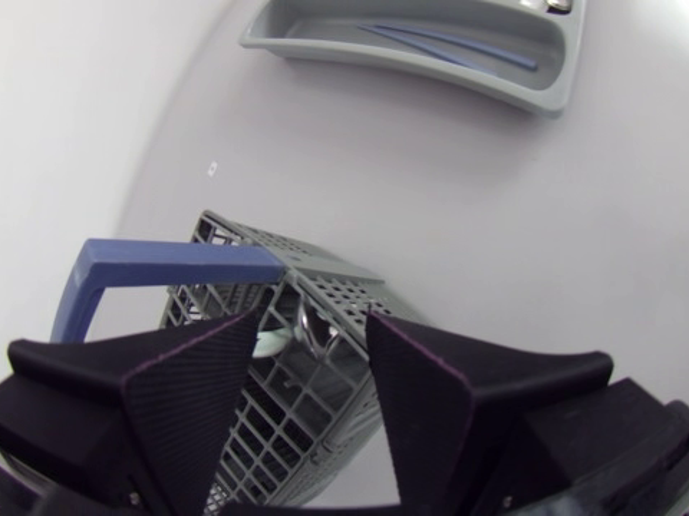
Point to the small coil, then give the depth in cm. Small coil not visible
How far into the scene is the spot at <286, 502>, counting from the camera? Roughly 15.1 cm
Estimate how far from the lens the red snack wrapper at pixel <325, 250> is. Not found
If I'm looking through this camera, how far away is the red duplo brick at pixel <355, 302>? Not in frame
